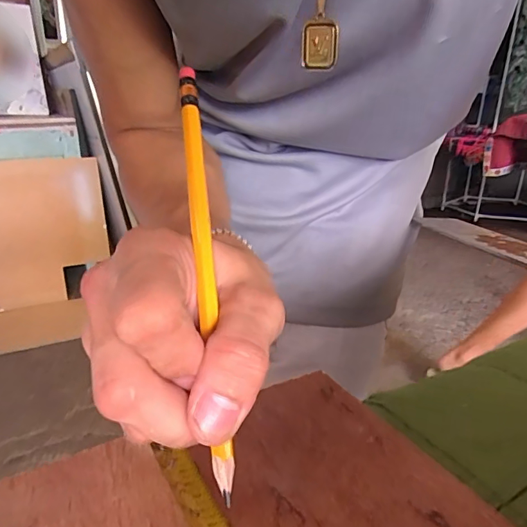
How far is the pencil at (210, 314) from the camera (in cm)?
16.4
